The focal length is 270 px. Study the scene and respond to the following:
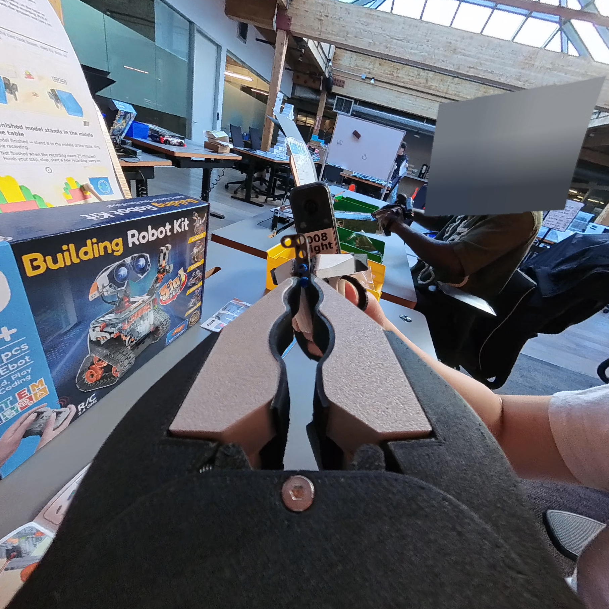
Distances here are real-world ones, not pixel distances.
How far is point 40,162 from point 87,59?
499.7 centimetres

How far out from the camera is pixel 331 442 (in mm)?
341

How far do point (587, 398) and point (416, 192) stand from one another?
4.377 meters

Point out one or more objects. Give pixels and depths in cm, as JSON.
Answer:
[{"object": "grey table", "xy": [235, 278], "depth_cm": 70.6}, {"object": "person", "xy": [472, 247], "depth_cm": 98.1}, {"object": "small dark grey holed beam", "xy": [294, 244], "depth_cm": 16.0}, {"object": "instruction poster", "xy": [36, 122], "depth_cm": 30.8}, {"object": "blue robot kit box", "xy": [99, 296], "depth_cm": 28.5}]

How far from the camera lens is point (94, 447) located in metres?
0.299

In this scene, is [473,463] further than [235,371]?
No

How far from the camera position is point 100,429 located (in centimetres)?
31.7

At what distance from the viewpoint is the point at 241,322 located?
3.96 inches

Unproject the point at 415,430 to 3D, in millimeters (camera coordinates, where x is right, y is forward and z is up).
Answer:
(27, 64, -30)

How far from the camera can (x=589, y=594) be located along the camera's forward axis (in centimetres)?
27.4

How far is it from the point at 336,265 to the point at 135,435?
0.478ft

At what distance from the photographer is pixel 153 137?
229.3cm

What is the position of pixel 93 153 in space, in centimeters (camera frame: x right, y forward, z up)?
(-28.9, 37.3, 20.7)

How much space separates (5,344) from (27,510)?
0.156 metres

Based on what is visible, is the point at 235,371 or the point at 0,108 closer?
the point at 235,371

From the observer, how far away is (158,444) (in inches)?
2.44

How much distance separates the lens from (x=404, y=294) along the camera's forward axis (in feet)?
2.984

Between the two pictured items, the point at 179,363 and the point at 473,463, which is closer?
the point at 473,463
